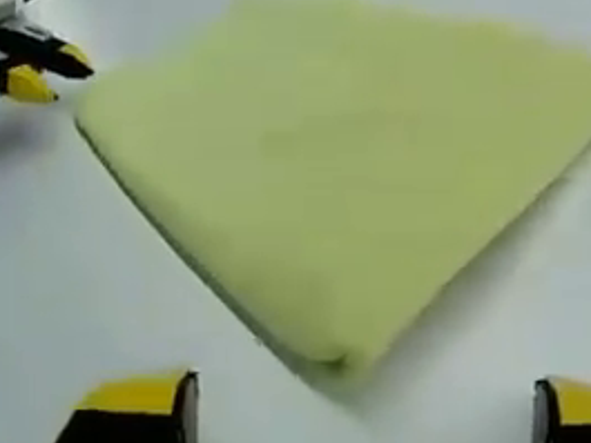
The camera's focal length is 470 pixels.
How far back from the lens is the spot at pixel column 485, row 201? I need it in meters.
0.167
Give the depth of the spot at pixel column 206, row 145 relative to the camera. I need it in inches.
10.1
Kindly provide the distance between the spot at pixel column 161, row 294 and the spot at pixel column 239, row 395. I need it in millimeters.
63
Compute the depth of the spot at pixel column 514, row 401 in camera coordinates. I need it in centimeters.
11.9
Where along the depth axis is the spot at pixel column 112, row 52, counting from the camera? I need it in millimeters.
464
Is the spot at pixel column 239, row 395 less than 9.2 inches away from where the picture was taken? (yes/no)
Yes
